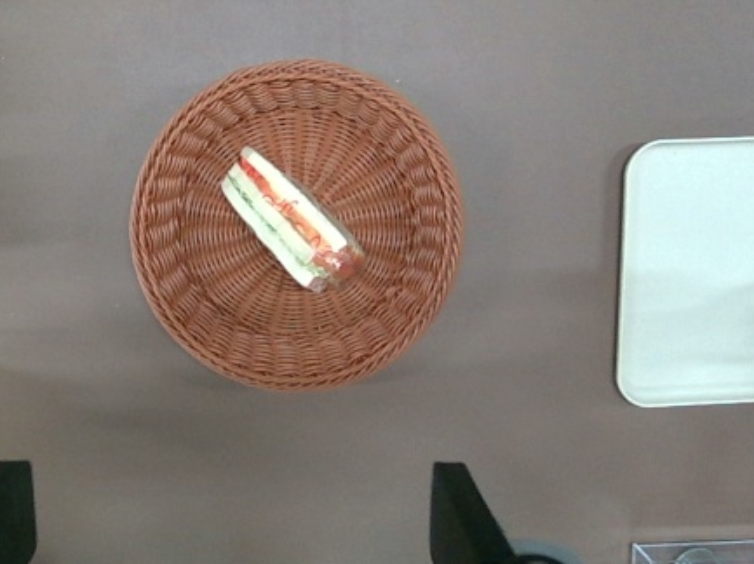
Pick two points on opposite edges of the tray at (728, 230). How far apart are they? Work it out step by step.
Physical size ≈ 25.4 cm
Opposite edges: (728, 138), (728, 401)
Size in pixels = 401 - 138 = 263 px
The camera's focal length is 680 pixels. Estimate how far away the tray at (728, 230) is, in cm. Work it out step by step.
Distance = focal length * physical size / size in pixels = 680 * 25.4 / 263 = 65.7 cm
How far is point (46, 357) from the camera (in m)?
0.638
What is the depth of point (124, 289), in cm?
63.0
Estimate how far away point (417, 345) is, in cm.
64.4
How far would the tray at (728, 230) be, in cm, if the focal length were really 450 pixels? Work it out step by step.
Distance = focal length * physical size / size in pixels = 450 * 25.4 / 263 = 43.5 cm
